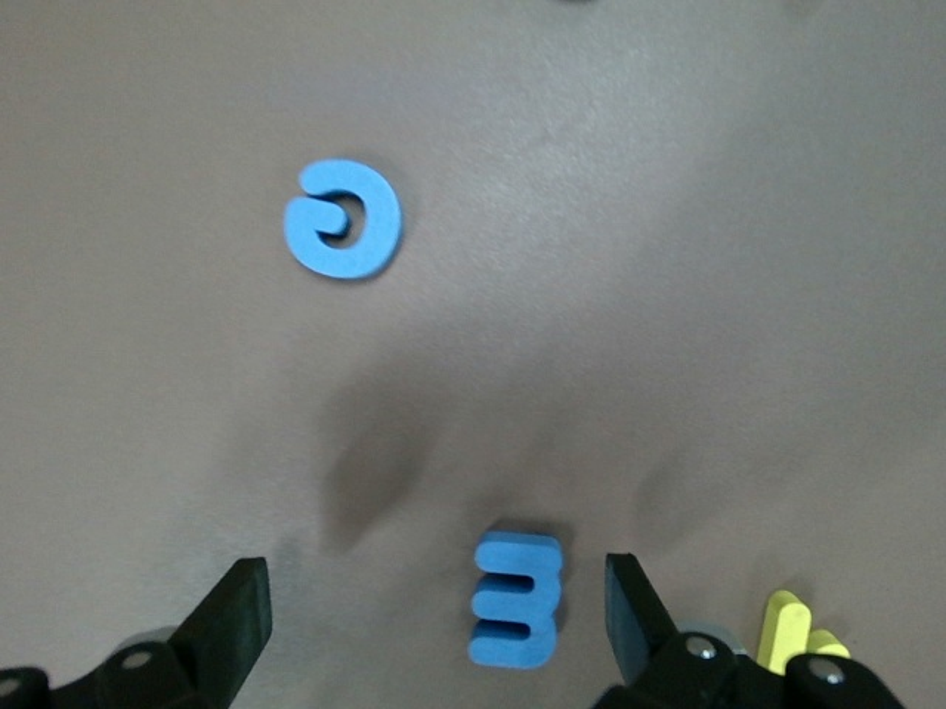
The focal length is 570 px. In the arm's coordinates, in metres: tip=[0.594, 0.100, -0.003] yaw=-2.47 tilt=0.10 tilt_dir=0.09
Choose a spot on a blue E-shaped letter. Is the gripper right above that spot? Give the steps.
Blue E-shaped letter: at (519, 597)
Where the gripper would land: (439, 562)
Offset right in the picture ≈ 0.024 m
Offset up in the picture ≈ -0.007 m
Picture right, in the arm's axes = (cos(yaw), sin(yaw)) = (cos(-2.47), sin(-2.47)) = (-0.783, -0.622)
Picture up, in the arm's axes = (-sin(yaw), cos(yaw)) = (0.622, -0.783)
Move = offset right × picture right + offset up × picture up = 0.024 × (-0.783, -0.622) + (-0.007) × (0.622, -0.783) = (-0.023, -0.009) m
Goal = tip + move = (0.594, 0.100) + (-0.023, -0.009) = (0.571, 0.091) m
Length of the move = √((-0.023)² + (-0.009)²) = 0.025 m
Lined up (within 0.02 m)? 0.025 ≥ 0.02, so no
